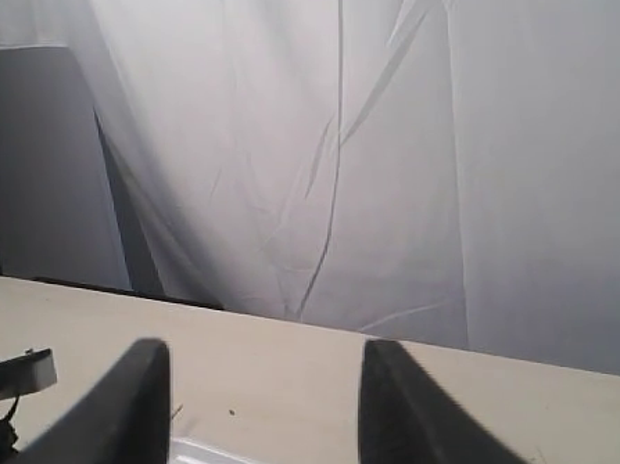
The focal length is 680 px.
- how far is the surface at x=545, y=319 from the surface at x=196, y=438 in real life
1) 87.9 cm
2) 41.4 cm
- 2
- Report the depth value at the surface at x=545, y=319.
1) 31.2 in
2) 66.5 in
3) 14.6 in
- 1
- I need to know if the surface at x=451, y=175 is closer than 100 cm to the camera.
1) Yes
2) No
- 1
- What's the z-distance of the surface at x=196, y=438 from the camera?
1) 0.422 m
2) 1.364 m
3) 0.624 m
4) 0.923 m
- 3
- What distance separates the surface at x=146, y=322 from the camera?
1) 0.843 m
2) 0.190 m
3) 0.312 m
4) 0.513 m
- 1
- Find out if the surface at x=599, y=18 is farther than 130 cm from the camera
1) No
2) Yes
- 1
